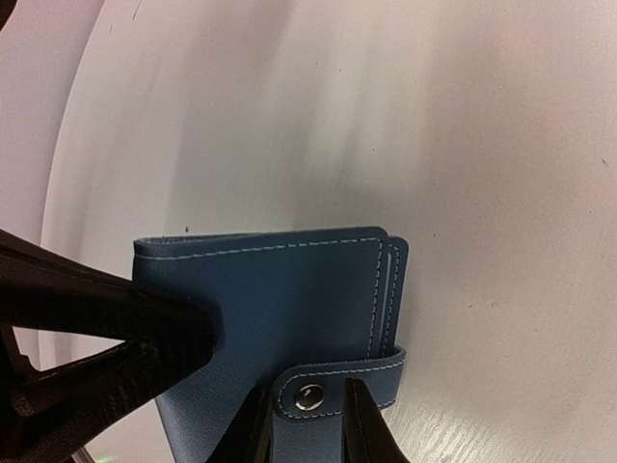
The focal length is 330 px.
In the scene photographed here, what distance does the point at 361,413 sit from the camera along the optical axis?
73 millimetres

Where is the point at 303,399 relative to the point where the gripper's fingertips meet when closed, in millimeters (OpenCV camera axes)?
(1, -2, -2)

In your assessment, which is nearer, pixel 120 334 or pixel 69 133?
pixel 120 334

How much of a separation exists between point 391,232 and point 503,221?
1.66 inches

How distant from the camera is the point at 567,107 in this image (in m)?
0.087

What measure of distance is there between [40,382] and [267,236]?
0.074 meters

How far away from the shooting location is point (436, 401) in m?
0.108

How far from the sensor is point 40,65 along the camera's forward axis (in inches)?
12.07

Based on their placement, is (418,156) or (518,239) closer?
(518,239)

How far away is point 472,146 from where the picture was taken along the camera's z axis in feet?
0.349

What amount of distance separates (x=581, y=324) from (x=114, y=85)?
0.372m

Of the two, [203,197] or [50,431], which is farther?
[203,197]

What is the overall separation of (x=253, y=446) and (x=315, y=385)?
0.104 feet

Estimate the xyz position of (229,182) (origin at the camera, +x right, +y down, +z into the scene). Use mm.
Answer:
(-37, -25, 167)

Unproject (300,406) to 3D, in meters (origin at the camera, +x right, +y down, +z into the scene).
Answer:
(0.000, 0.053, 0.091)

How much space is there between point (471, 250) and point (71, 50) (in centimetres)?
51.1

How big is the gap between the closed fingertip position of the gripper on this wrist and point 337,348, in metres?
0.021

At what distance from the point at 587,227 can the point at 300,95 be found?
132 millimetres

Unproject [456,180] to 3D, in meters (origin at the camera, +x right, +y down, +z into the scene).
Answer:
(0.056, -0.018, 0.110)

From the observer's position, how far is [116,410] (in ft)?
0.208

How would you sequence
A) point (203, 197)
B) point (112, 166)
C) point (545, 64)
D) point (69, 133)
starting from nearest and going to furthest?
point (545, 64) → point (203, 197) → point (112, 166) → point (69, 133)

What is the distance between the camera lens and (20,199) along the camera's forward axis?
340 mm

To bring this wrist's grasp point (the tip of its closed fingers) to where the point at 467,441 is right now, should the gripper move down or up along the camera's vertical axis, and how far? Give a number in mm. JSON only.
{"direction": "down", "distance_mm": 28}

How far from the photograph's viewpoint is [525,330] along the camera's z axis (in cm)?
9.3

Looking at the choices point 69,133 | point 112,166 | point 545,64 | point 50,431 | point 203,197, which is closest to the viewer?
point 50,431

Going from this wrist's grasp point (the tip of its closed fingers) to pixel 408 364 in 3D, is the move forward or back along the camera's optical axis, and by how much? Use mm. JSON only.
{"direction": "forward", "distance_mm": 22}

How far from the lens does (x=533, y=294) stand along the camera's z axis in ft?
0.305
